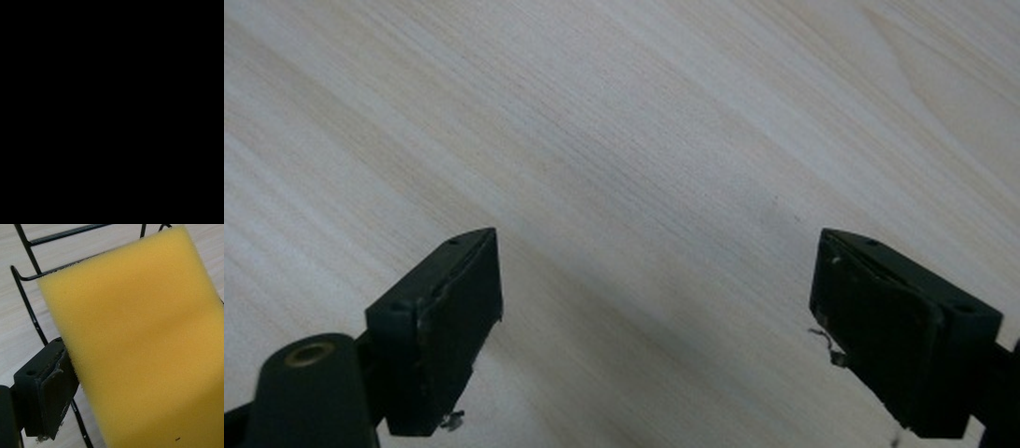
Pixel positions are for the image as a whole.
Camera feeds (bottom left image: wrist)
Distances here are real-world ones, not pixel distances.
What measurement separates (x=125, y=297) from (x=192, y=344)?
0.03 meters

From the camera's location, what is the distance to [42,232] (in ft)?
0.83

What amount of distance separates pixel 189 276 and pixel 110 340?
41 millimetres

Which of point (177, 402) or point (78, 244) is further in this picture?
point (78, 244)

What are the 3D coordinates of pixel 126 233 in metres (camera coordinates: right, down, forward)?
(0.019, -0.130, 0.256)

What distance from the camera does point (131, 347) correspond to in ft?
0.25

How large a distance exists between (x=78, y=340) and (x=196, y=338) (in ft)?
0.15

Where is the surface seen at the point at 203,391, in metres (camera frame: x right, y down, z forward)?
(0.036, 0.022, 0.074)

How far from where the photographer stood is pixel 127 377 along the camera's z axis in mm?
77

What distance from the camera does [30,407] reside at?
0.07 meters

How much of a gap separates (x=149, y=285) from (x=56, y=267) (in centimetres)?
18.1

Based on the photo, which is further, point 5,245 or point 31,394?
point 5,245

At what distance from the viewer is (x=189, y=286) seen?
0.256 feet

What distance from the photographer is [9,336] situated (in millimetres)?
202

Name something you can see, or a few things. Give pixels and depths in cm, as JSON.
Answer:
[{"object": "sponge", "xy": [148, 346], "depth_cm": 7.7}]

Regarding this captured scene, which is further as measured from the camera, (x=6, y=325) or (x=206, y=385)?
(x=6, y=325)

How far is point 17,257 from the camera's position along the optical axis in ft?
0.79

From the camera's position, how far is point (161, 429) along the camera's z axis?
2.93 inches
